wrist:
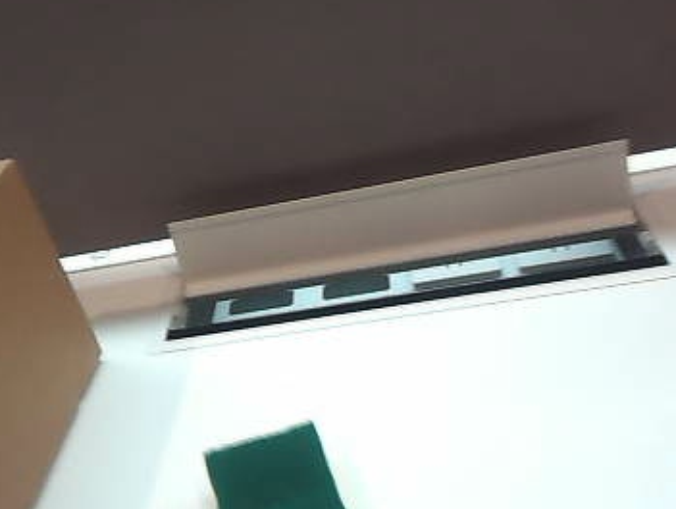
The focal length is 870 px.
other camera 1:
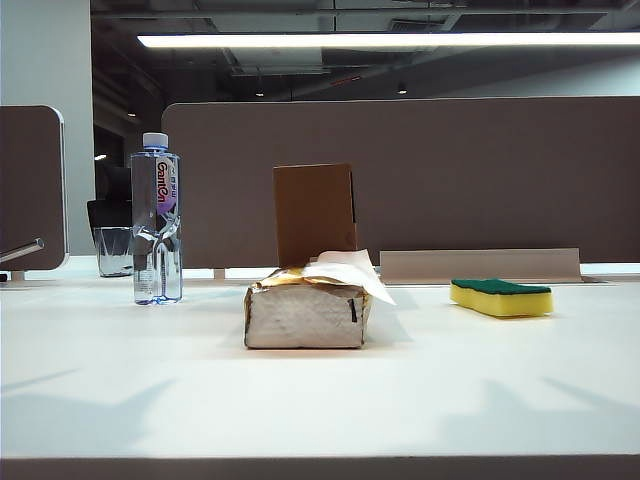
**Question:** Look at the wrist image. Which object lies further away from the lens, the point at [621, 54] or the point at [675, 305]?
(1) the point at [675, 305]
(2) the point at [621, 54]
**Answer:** (2) the point at [621, 54]

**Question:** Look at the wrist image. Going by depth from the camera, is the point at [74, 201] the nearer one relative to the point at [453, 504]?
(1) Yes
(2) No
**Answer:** (2) No

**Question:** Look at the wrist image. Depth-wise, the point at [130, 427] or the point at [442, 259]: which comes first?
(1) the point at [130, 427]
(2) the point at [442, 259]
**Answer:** (1) the point at [130, 427]

